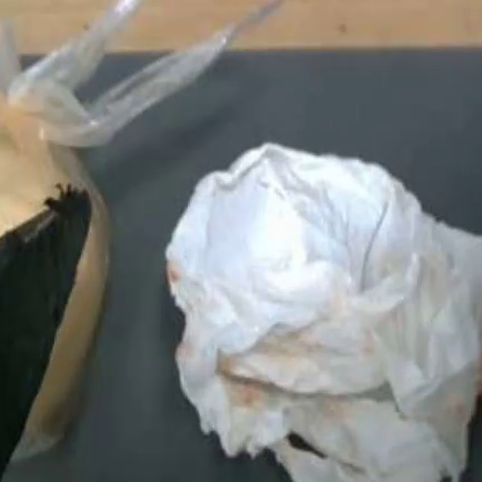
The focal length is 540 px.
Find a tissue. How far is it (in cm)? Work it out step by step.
Location: (335, 307)
Endpoints: (168, 273), (474, 404)
Size in pixels = sqrt((474 - 168)^2 + (404 - 273)^2) = 333 px
True size ≈ 8.0 cm
Distance from the camera = focal length * true size / size in pixels = 540 * 8.0 / 333 = 13.0 cm
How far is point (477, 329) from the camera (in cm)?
12.9
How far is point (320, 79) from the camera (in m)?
0.209
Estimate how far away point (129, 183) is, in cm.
19.2
